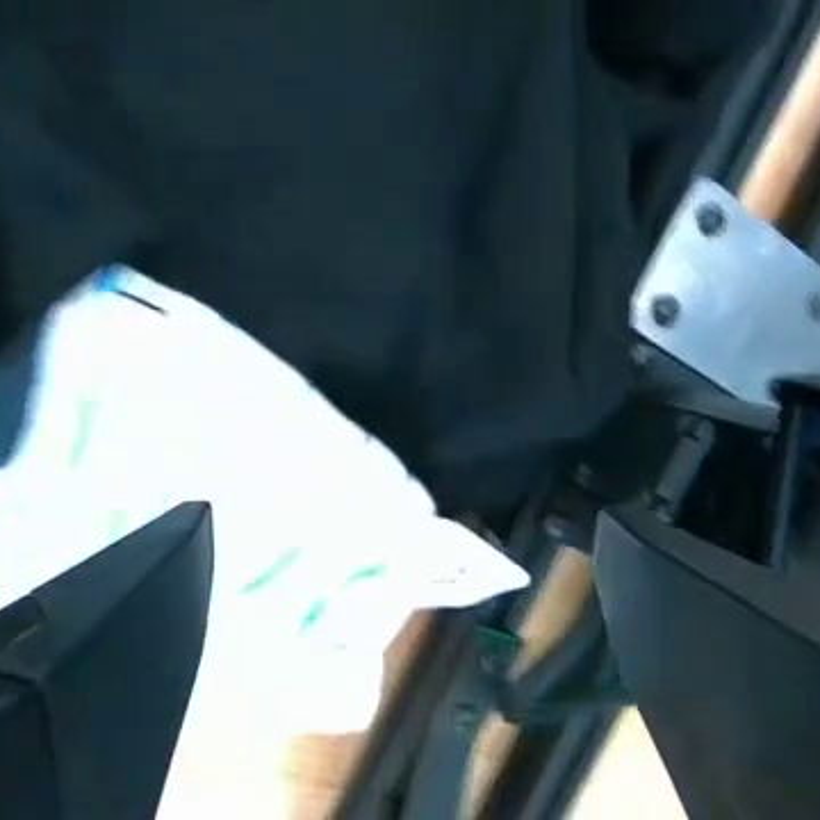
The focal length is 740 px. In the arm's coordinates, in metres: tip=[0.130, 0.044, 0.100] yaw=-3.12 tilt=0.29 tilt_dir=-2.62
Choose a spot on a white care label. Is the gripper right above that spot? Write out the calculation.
White care label: at (222, 422)
Spot straight below the gripper: (329, 439)
Error right in the image ≈ -0.023 m
Error up in the image ≈ 0.005 m
Image right, in the arm's axes = (cos(yaw), sin(yaw)) = (cos(-3.12), sin(-3.12)) = (-1.000, -0.022)
Image up, in the arm's axes = (-sin(yaw), cos(yaw)) = (0.022, -1.000)
Move = error right × image right + error up × image up = -0.023 × (-1.000, -0.022) + 0.005 × (0.022, -1.000) = (0.023, -0.004) m
Goal = tip + move = (0.130, 0.044) + (0.023, -0.004) = (0.153, 0.040) m
Distance to move = √(0.023² + (-0.004)²) = 0.023 m
Lined up (within 0.02 m)? 0.023 ≥ 0.02, so no
